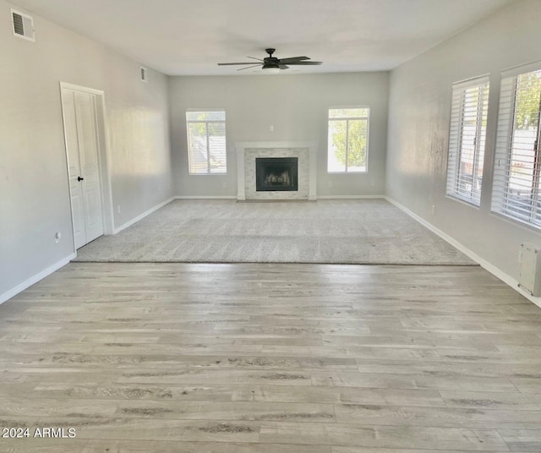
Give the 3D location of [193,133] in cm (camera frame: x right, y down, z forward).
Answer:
(-174, -212, 970)

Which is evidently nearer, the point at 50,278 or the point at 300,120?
the point at 50,278

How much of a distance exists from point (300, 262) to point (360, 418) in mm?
2775

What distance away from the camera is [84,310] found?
3699 mm

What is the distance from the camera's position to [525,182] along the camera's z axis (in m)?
4.02

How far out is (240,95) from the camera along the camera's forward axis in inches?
371

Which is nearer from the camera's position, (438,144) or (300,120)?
(438,144)

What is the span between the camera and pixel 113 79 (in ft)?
21.2

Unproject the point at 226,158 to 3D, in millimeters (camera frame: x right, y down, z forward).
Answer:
(-1013, -1553, 9742)

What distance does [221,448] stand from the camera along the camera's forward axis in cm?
205

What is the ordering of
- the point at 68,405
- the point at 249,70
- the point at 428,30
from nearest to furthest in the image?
the point at 68,405
the point at 428,30
the point at 249,70

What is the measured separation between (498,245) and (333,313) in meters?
2.11

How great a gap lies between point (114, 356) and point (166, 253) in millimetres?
2563

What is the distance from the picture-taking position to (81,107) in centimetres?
574

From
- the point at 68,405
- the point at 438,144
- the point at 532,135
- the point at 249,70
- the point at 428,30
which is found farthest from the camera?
the point at 249,70

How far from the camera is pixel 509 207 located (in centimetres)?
436

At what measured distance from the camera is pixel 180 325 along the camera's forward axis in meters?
3.39

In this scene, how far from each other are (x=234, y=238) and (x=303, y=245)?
3.35 feet

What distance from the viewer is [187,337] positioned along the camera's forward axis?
319 centimetres

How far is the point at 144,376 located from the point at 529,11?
14.6ft

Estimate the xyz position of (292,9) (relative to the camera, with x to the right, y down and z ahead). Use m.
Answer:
(0.22, -2.21, 4.36)

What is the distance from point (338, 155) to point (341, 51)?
10.6 ft
